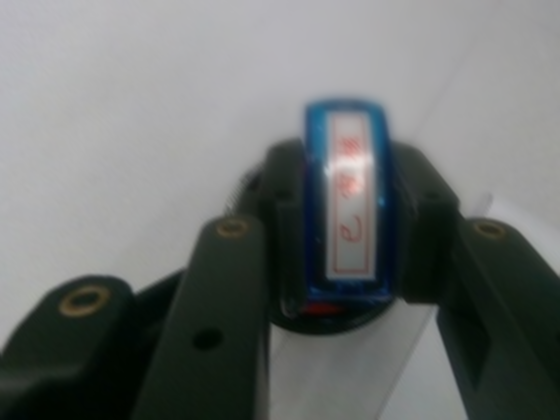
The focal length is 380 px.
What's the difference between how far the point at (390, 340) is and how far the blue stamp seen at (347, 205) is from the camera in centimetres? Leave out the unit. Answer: 3.7
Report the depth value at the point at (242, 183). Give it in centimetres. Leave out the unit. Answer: 13.1
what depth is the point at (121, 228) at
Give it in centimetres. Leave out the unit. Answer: 14.7
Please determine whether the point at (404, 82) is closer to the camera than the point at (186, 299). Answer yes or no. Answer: no
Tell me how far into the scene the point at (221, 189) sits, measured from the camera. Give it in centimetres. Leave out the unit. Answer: 15.1
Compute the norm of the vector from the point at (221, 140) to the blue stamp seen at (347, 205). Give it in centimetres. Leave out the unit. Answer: 7.8
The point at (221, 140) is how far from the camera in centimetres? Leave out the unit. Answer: 15.7
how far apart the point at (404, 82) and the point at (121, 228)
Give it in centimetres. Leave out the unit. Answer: 13.2
